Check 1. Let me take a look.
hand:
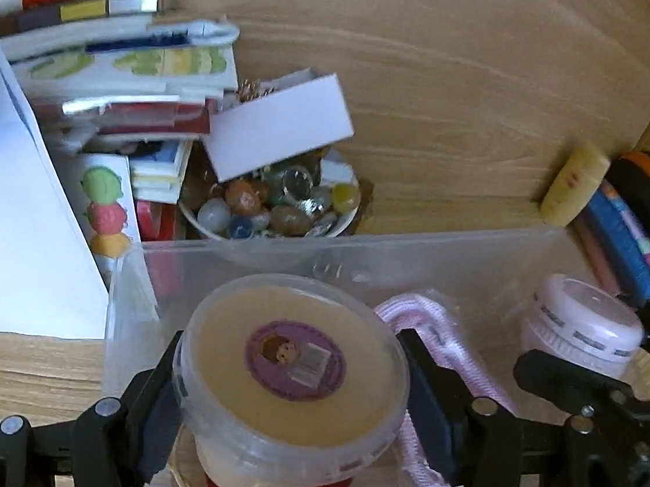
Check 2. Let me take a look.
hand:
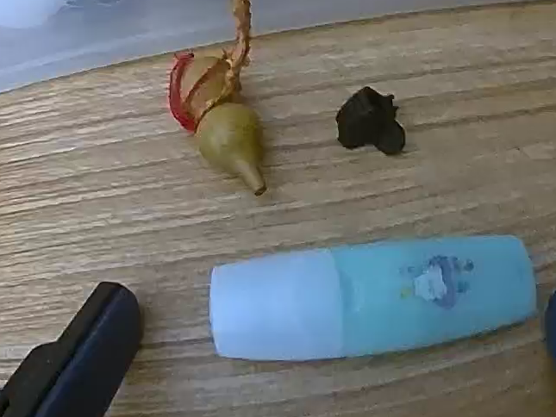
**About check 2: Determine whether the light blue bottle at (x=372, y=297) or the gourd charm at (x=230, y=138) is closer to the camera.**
The light blue bottle sits closer.

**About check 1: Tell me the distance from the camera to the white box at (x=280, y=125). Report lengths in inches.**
The depth is 6 inches.

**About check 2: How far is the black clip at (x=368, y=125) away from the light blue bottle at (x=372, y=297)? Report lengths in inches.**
Best guess: 2 inches.

